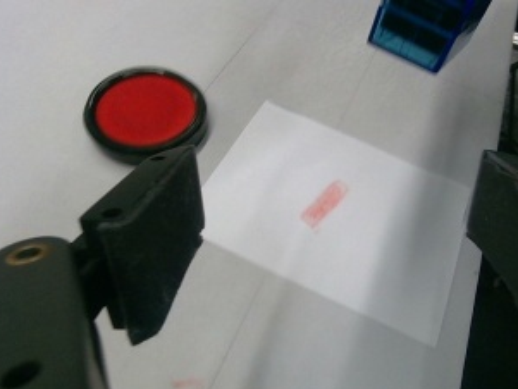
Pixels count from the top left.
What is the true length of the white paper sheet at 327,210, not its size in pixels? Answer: 14.7 cm
